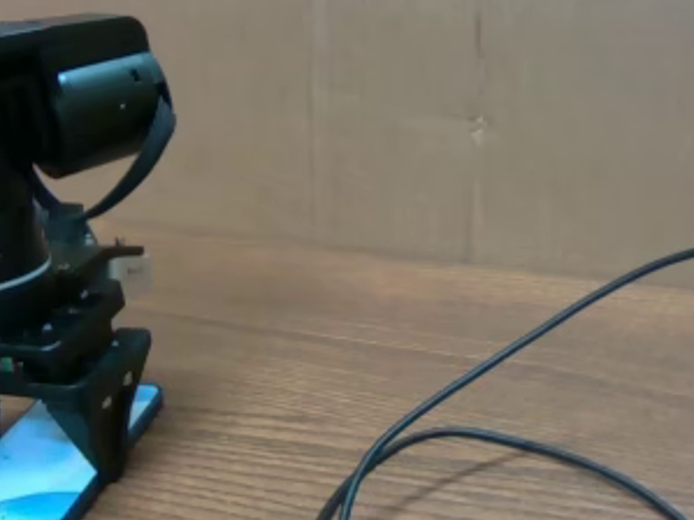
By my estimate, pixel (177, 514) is 37.5cm from the camera.
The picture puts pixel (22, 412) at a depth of 46.6cm.
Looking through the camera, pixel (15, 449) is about 41.2cm away.
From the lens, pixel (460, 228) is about 64.7cm away.
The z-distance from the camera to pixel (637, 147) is 56.9cm.
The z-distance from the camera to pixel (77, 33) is 33.6cm.
